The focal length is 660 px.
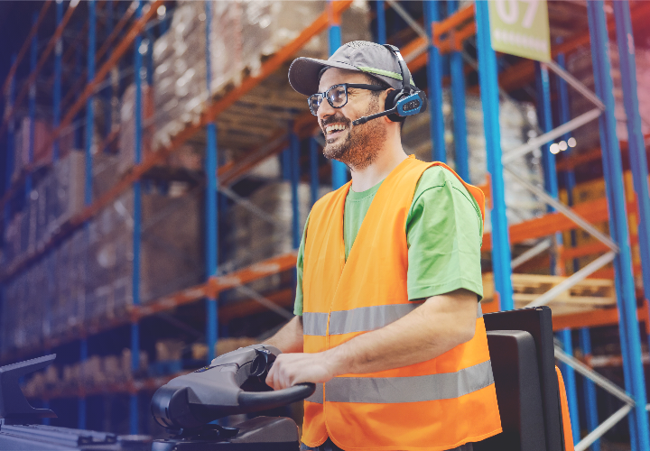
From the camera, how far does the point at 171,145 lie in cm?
830

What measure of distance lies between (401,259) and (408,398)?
1.07 feet

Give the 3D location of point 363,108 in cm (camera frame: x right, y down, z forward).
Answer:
(11, -32, 180)

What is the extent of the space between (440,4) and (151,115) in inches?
165

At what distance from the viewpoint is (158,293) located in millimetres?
8664

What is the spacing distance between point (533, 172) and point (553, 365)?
5.01 meters

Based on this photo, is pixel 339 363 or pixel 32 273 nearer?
pixel 339 363

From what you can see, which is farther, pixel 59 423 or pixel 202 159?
pixel 202 159

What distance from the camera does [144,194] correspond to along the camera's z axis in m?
9.12

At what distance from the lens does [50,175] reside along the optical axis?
12.7 metres

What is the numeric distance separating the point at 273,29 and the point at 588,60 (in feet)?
10.0

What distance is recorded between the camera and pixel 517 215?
6.12m

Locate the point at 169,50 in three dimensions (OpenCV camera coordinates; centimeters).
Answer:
(-206, -232, 866)

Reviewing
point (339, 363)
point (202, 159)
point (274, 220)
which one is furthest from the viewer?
point (202, 159)

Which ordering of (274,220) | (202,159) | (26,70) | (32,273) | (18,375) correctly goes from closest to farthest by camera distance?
(18,375) < (274,220) < (202,159) < (32,273) < (26,70)

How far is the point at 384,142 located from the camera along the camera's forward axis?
186 cm

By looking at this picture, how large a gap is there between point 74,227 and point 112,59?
319cm

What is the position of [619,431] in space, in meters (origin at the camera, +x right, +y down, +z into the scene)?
(3.07, 2.15, 6.84)

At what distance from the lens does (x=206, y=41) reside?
7.55 m

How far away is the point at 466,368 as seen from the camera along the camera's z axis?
156 centimetres

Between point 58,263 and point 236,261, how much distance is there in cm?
497

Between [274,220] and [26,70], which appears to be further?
[26,70]

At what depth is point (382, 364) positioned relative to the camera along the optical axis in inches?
56.3
